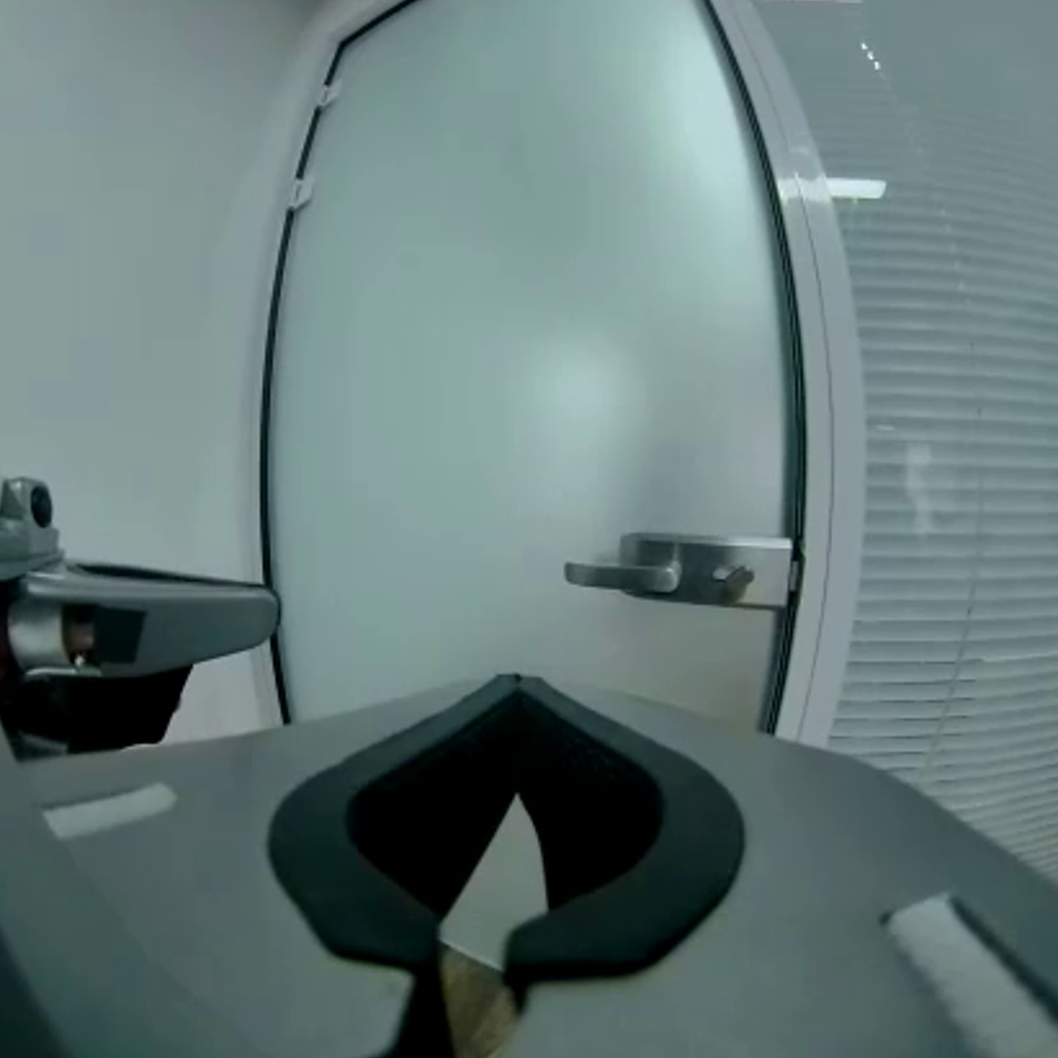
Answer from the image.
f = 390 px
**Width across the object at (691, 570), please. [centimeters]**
6.2

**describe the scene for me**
The camera faces a closed frosted glass door with a metal lever and lock on its right side. There's a pale wall to the left and horizontal blinds behind glass to the right. A grey surface with a black angular ring-shaped part fills the bottom, and a grey mechanical part sticks in from the left.

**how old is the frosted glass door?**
Can't tell the door's age from a photo.

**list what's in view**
frosted glass door, metal lever and lock, door frame, window blinds, pale wall, grey mechanical part, black ring-shaped part

